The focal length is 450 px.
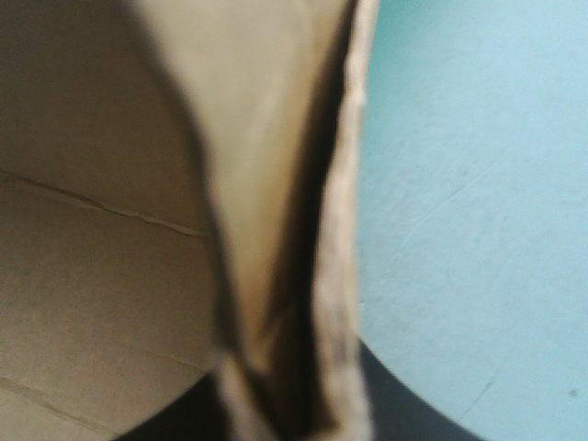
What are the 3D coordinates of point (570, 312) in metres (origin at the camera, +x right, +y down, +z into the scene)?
(0.133, 0.055, 0.220)

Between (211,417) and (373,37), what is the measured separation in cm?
27.0

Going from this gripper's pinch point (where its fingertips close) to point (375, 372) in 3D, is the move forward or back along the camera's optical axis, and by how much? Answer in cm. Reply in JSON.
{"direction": "back", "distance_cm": 4.0}

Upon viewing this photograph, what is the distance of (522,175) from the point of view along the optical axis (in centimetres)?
24.7

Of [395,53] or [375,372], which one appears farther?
[395,53]

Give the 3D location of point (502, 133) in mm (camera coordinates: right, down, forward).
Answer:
(118, -37, 258)

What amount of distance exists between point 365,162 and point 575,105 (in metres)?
0.123

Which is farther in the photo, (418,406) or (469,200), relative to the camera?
(469,200)

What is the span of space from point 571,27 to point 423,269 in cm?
18.1

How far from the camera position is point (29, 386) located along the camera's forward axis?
225 millimetres

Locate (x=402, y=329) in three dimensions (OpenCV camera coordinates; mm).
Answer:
(54, 64, 225)

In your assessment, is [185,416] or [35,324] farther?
[35,324]

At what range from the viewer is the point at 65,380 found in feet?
0.735

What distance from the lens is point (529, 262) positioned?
230 mm

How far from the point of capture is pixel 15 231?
0.833ft

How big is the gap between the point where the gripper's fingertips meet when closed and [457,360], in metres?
0.130

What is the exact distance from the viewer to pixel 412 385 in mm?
215

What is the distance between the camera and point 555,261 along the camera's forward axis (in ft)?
0.753

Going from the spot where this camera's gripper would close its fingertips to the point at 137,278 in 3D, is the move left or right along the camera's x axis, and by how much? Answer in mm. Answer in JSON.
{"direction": "left", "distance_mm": 82}

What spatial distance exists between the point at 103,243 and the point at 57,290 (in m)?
0.033

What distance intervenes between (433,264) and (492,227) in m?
0.037

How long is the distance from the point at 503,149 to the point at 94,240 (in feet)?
0.754

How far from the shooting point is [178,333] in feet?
0.738

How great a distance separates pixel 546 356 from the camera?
8.44 inches

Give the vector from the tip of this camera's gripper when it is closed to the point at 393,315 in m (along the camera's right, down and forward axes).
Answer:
(0.049, 0.026, 0.106)
